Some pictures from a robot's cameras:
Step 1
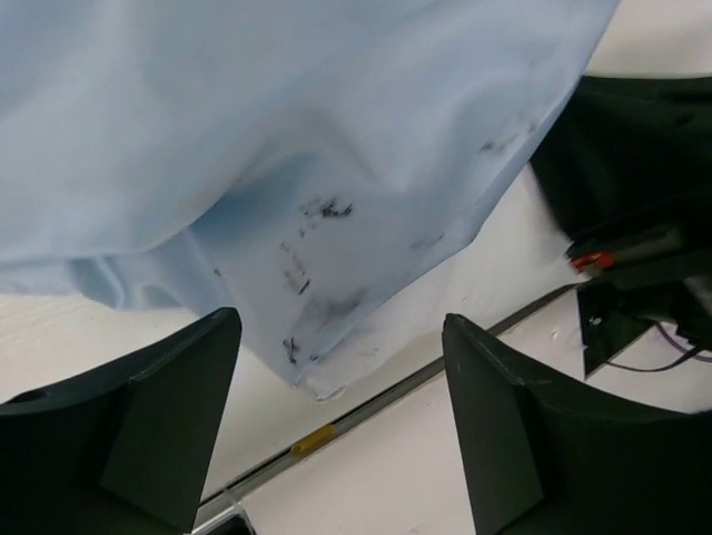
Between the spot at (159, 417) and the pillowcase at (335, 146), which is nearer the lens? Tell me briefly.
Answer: The closer one is the spot at (159, 417).
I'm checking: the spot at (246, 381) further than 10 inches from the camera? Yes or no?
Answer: yes
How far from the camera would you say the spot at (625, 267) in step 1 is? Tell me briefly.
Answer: About 7.0 inches from the camera.
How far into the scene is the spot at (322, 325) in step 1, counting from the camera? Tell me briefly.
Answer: That's 8.6 inches.
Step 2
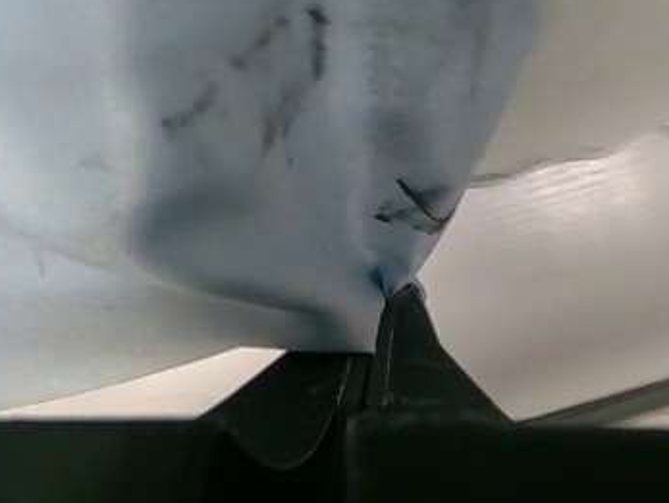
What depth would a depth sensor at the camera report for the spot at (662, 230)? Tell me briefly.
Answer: Roughly 11.2 inches from the viewpoint.
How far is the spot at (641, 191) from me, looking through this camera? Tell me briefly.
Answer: Roughly 11.0 inches from the viewpoint.
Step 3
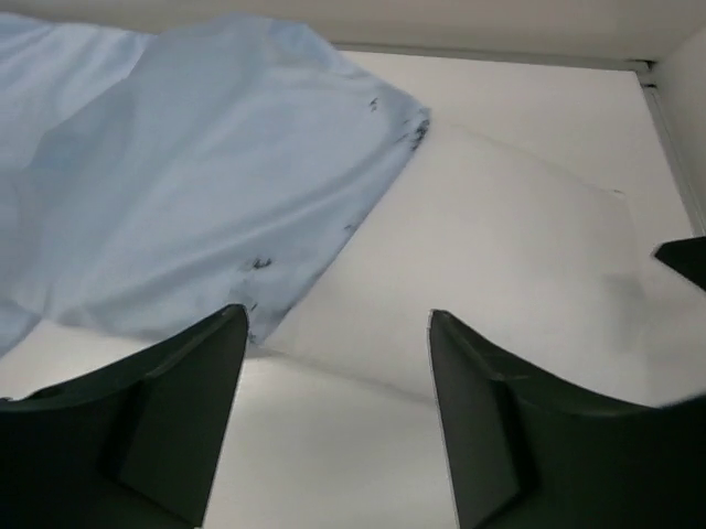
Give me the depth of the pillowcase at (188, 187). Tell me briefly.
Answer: About 13.2 inches from the camera.
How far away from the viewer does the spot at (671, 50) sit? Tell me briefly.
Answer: It's 30.5 inches away.
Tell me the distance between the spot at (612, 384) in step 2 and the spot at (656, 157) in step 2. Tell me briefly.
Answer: Best guess: 3.8 inches.
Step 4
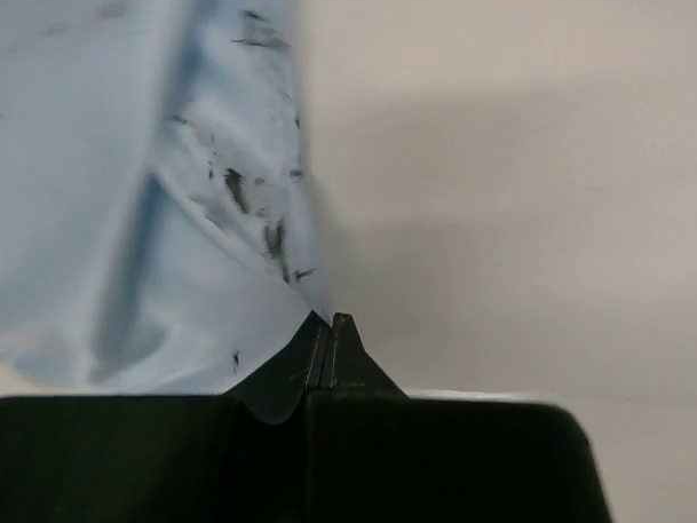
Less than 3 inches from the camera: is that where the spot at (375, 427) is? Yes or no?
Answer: yes
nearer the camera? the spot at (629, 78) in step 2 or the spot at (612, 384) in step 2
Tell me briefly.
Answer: The spot at (629, 78) in step 2.
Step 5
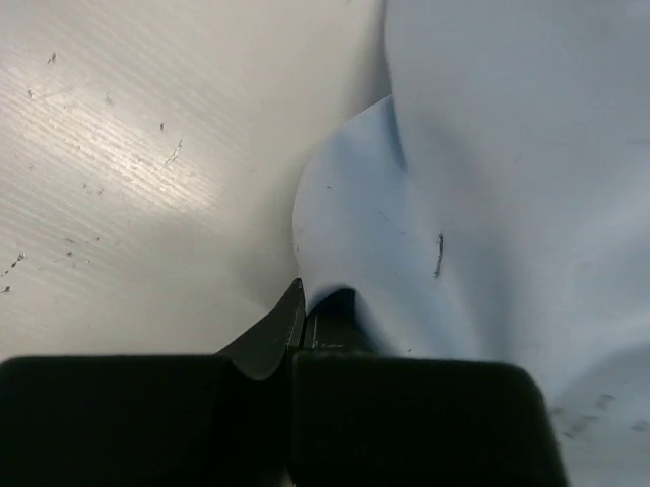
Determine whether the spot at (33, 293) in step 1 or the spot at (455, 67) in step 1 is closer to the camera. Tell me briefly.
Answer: Going with the spot at (455, 67) in step 1.
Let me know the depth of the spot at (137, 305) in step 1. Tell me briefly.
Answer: Around 11.4 inches.
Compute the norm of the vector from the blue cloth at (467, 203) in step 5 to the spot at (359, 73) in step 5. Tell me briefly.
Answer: About 3.7 inches apart.
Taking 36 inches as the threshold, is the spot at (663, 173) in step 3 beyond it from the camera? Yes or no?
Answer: no
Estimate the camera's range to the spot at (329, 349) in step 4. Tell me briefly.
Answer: I'd estimate 4.2 inches.
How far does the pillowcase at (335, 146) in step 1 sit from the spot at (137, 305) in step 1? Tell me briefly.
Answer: Approximately 7.2 inches.
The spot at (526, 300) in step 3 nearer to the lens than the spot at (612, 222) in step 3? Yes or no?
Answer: yes
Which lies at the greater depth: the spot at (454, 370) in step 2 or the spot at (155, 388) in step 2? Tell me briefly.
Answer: The spot at (155, 388) in step 2 is further.
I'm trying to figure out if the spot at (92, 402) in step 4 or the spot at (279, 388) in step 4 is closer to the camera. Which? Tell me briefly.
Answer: The spot at (92, 402) in step 4 is closer.
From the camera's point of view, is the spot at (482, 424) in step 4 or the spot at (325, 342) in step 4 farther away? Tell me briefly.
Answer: I'd go with the spot at (325, 342) in step 4.
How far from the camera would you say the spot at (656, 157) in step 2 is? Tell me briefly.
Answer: Its depth is about 10.8 inches.
